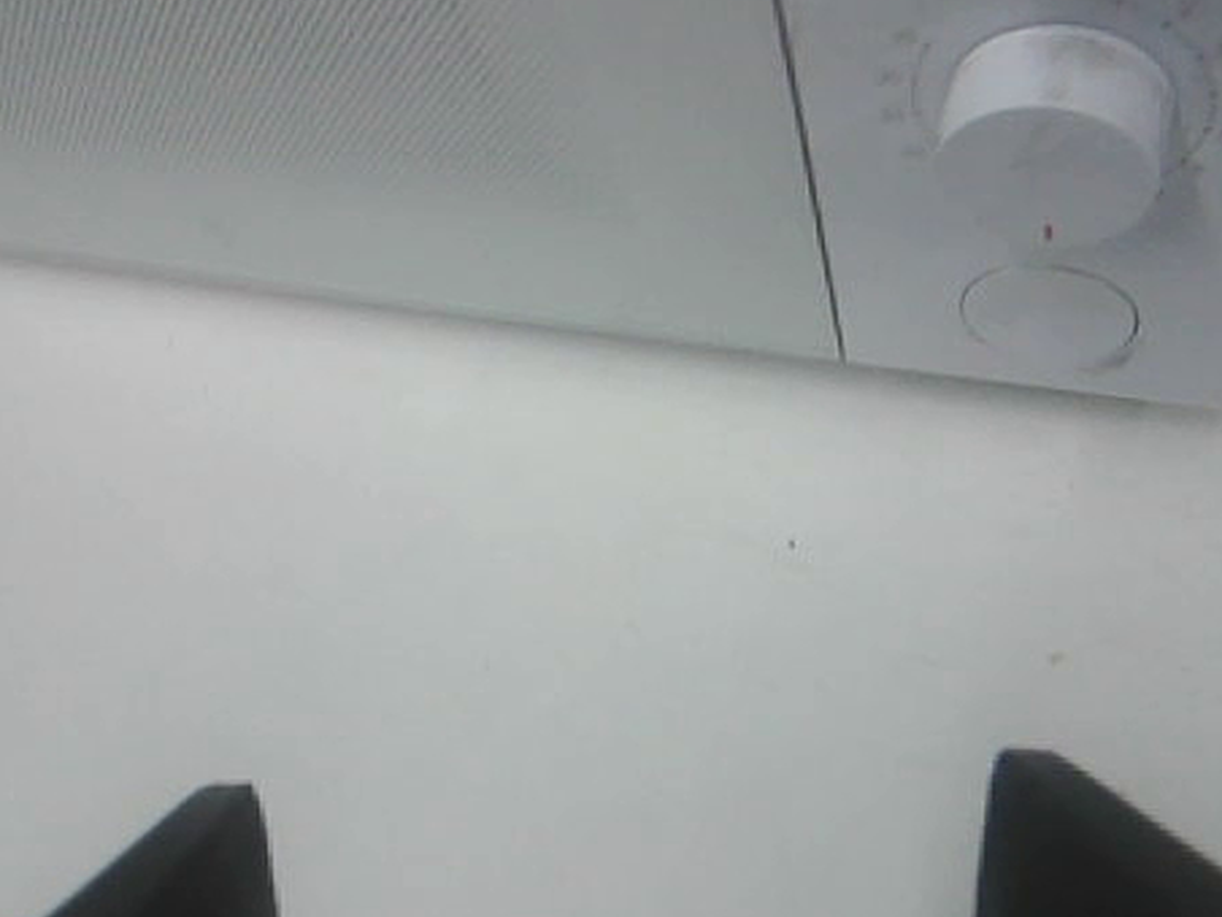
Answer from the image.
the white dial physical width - 3.6 centimeters
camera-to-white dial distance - 21.5 centimeters
